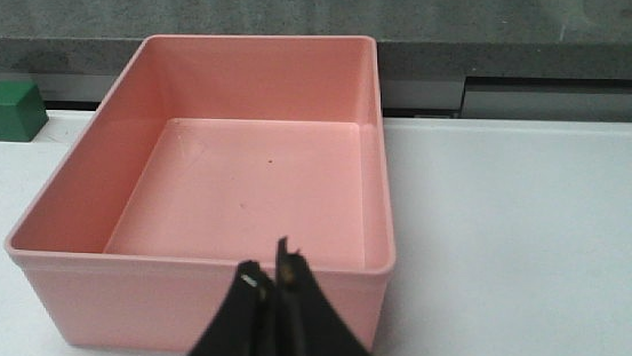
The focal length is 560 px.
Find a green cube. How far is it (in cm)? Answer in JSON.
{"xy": [10, 109], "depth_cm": 61.0}
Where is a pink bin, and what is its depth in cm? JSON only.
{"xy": [226, 144], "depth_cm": 60.6}
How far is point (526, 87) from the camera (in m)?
0.616
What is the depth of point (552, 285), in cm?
44.2
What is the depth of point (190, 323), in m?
0.379
